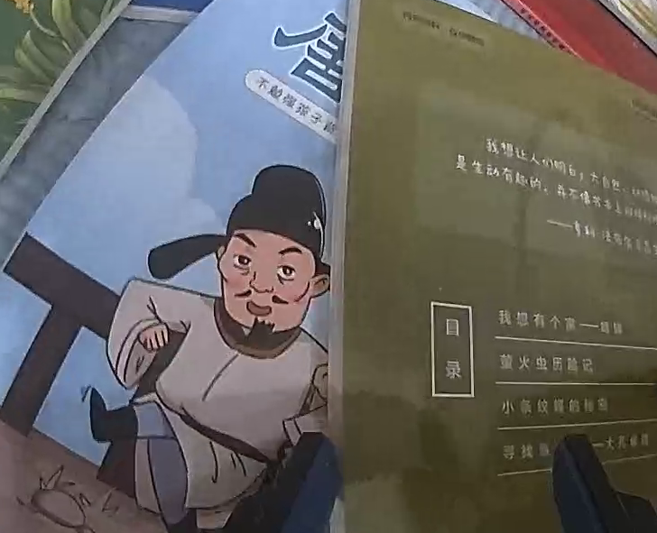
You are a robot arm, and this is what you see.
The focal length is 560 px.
**Question:** From this vantage point, how far off is the surface at 358,224 (cm)? Reply in plain English.
**Answer:** I'd estimate 13.4 centimeters.

**Question:** Can you tell me whether the surface at 319,485 or the surface at 458,411 is closer to the camera? Reply in plain English.
**Answer:** That's the surface at 319,485.

**Question:** please estimate depth for the surface at 404,275
Give it in cm. Reply in plain English.
**Answer:** Roughly 13.4 centimeters from the viewpoint.

